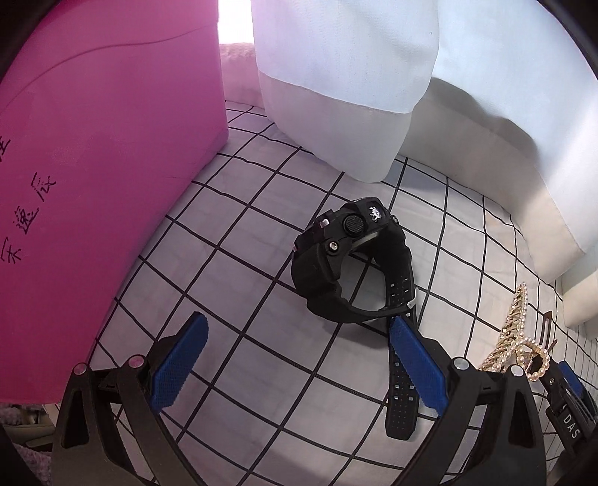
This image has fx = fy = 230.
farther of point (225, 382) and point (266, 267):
Point (266, 267).
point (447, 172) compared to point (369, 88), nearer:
Point (369, 88).
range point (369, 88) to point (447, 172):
0.130 m.
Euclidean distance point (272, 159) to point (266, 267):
0.099 m.
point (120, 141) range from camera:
0.082 m.
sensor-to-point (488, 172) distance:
0.159 m.
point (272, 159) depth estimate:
0.186 m.
